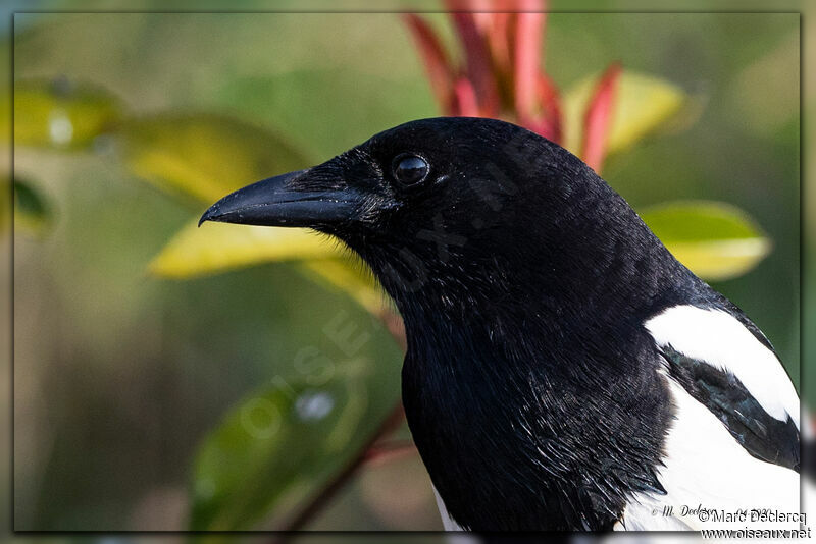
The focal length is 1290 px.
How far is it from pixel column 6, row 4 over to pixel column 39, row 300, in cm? 11.5 centimetres
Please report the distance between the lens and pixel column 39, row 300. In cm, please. 41.5 centimetres
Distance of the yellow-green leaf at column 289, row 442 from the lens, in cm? 30.3 centimetres
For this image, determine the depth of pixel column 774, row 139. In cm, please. 37.8 centimetres
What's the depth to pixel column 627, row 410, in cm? 26.9 centimetres
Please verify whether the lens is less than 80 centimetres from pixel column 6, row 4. yes
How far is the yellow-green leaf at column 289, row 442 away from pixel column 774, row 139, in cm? 17.3 centimetres
